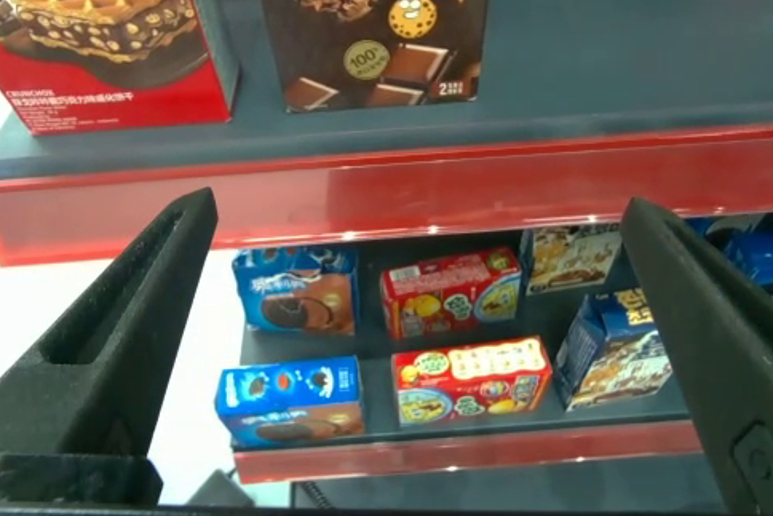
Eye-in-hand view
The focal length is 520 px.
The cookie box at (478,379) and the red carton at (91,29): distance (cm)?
38.4 cm
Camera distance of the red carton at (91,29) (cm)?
18.5 cm
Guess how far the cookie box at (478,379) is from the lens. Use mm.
455 mm
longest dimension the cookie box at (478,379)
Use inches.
5.4 in
